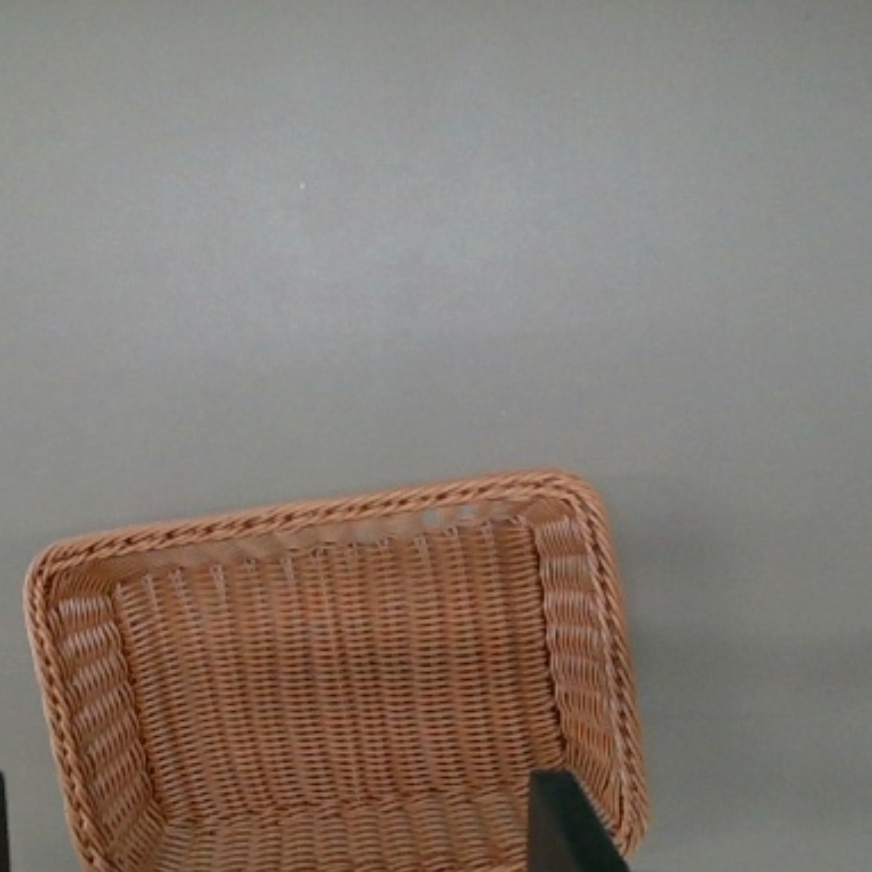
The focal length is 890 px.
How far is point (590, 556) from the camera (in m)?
0.50
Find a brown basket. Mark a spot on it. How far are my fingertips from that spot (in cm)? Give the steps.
Where the fingertips would meet: at (270, 789), depth ~ 16.4 cm
Brown basket: at (310, 697), depth ~ 57.1 cm
Forward = object depth - fingertip depth = 57.1 - 16.4 = 40.7 cm
Right of the fingertips ~ 0.1 cm
Down from the fingertips ~ 9.4 cm
Total distance = sqrt(forward**2 + right**2 + down**2) = sqrt(40.7**2 + 0.1**2 + 9.4**2) = 41.8 cm
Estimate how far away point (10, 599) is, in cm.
58.4
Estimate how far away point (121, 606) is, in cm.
57.2
